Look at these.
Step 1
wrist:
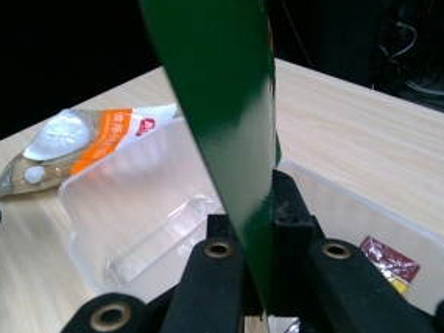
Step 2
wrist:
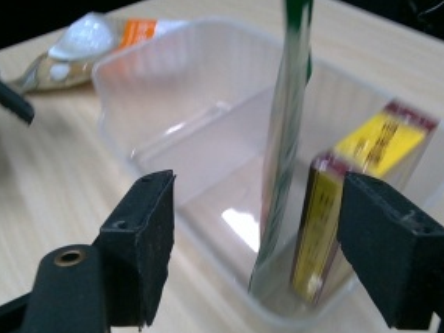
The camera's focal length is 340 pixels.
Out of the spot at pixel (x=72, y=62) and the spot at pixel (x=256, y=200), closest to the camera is the spot at pixel (x=256, y=200).
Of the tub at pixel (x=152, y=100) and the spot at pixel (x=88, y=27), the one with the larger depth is the spot at pixel (x=88, y=27).
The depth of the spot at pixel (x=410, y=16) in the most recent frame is one hundred twenty-nine centimetres.
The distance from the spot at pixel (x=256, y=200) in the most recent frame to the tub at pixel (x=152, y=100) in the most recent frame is thirteen centimetres.
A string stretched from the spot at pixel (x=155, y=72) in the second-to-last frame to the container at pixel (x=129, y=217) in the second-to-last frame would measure thirty-six centimetres.
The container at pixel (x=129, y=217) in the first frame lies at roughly thirty centimetres from the camera.
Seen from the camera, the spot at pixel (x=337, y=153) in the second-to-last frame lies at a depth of thirty-seven centimetres.
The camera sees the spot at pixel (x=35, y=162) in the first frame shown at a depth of thirty-nine centimetres.
